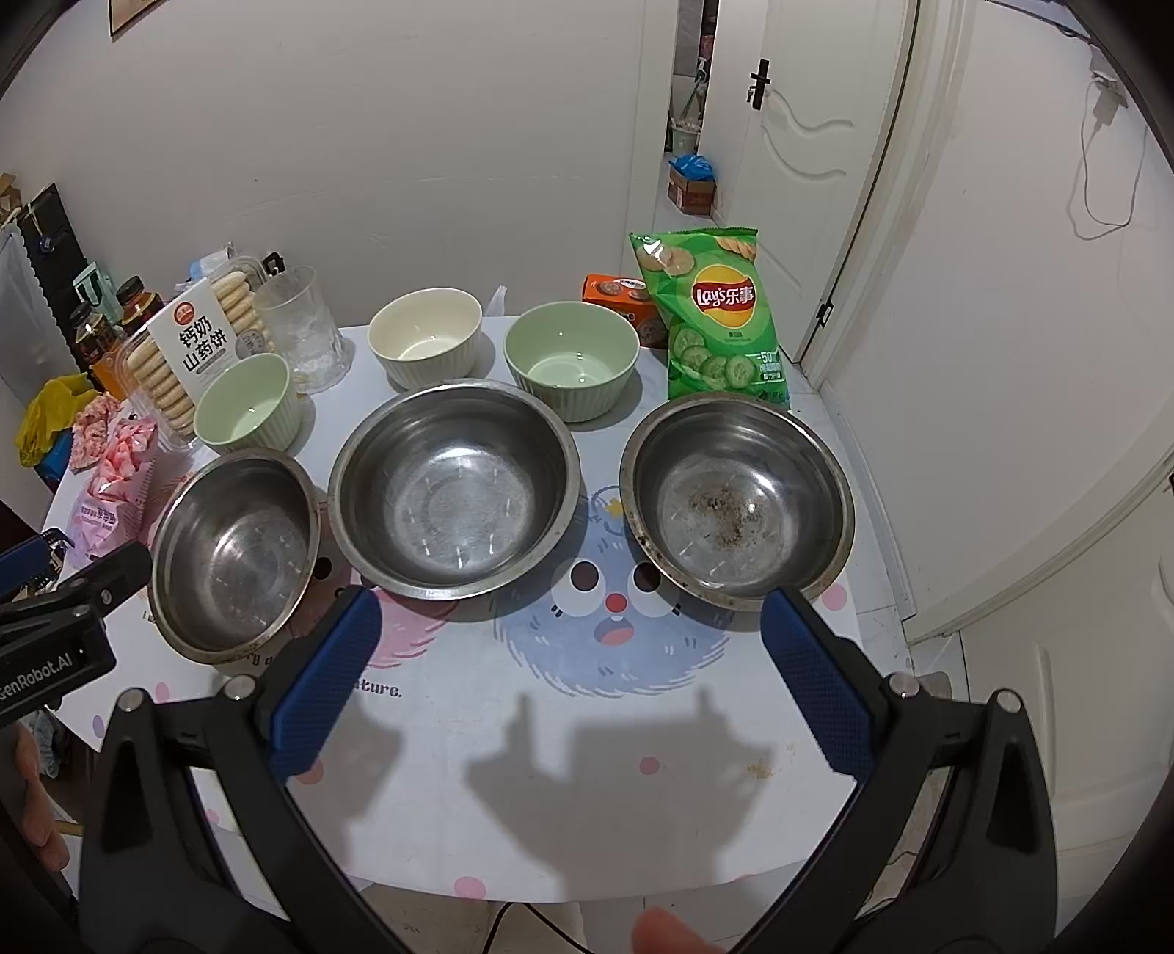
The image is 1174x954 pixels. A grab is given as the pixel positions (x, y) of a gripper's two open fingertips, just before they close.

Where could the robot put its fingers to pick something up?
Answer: [[512, 506], [588, 569]]

